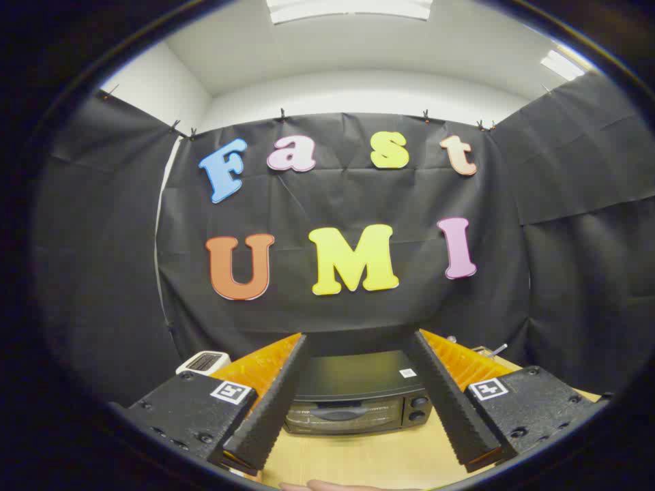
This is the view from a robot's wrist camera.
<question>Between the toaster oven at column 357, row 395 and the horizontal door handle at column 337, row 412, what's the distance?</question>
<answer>Roughly 6.1 cm.</answer>
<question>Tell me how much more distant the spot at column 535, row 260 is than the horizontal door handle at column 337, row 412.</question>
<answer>Roughly 43.5 cm.</answer>
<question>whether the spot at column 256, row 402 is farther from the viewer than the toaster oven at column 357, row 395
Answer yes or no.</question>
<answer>No.</answer>
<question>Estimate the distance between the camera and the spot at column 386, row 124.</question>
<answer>Roughly 102.1 cm.</answer>
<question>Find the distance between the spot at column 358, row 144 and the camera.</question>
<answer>Roughly 99.3 cm.</answer>
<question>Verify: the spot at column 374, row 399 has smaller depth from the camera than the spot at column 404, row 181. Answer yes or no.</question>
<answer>Yes.</answer>
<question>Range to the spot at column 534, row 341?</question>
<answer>Roughly 64.9 cm.</answer>
